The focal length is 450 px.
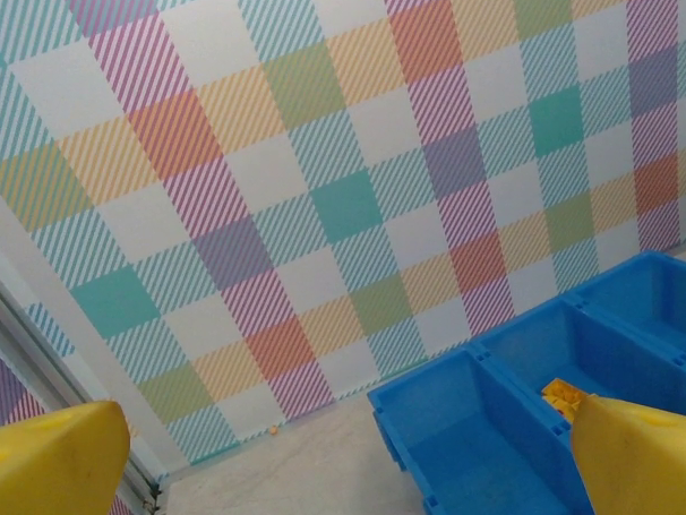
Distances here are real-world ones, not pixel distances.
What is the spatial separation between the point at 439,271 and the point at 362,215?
0.542 feet

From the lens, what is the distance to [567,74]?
649 mm

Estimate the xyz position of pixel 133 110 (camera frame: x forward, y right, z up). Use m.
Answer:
(0.530, -0.252, 0.177)

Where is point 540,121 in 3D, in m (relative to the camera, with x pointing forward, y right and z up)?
(0.666, 0.299, 0.205)

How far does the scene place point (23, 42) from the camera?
481 mm

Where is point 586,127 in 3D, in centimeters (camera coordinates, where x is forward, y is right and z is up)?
(68.8, 38.2, 20.4)

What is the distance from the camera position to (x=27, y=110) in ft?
1.656

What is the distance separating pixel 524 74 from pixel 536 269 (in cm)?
32.0

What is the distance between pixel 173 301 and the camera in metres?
0.627

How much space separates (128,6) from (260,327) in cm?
44.3

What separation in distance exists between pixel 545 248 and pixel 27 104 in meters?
0.762

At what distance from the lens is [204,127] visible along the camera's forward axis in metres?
0.556

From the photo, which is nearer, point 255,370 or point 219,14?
point 219,14

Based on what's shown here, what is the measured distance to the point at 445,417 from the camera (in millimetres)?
600

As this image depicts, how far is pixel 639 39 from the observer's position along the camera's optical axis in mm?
656

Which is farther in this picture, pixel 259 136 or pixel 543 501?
pixel 259 136

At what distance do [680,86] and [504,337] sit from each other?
51.6 cm

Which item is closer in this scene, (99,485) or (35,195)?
(99,485)

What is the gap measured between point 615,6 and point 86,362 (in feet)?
2.987

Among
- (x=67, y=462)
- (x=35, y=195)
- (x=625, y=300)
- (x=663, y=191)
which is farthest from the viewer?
(x=663, y=191)

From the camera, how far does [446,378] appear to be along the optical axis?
22.71 inches

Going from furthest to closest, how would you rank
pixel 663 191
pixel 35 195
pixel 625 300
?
pixel 663 191, pixel 625 300, pixel 35 195

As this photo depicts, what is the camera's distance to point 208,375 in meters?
0.681
